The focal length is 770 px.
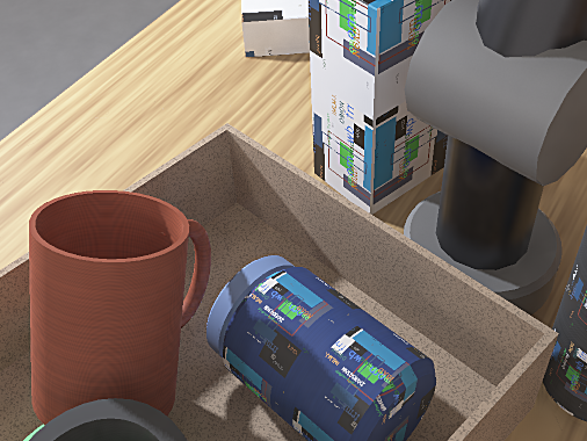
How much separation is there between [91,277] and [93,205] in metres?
0.075

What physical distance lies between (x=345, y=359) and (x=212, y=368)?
0.390 ft

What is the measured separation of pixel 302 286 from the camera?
0.430 m

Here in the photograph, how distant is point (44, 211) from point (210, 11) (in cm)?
43.8

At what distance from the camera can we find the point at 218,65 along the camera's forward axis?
71.3 cm

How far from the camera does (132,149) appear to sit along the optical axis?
0.636 m

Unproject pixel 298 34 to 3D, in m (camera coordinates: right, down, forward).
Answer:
(0.005, -0.171, 0.703)

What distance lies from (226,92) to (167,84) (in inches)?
2.27

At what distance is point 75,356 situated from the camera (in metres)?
0.380

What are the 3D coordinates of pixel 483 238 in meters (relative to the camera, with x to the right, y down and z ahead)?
(0.114, 0.011, 0.466)

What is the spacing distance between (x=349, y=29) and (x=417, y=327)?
0.193 metres

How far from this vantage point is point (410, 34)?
0.478 meters

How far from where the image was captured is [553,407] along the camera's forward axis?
45.7 centimetres

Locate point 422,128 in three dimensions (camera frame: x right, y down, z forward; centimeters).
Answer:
(9.2, -6.6, 54.9)

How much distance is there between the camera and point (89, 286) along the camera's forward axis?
1.185 feet

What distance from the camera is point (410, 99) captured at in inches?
16.78

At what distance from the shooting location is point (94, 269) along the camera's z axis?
35.7 cm
